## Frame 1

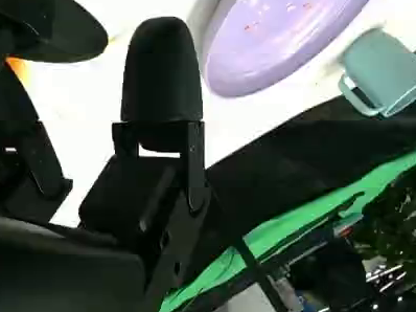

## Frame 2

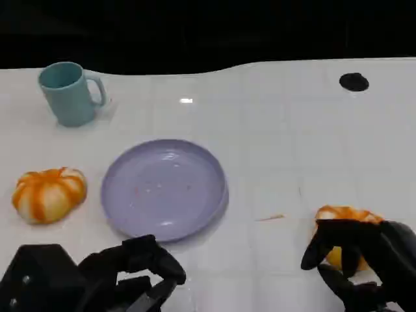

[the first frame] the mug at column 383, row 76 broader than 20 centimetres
No
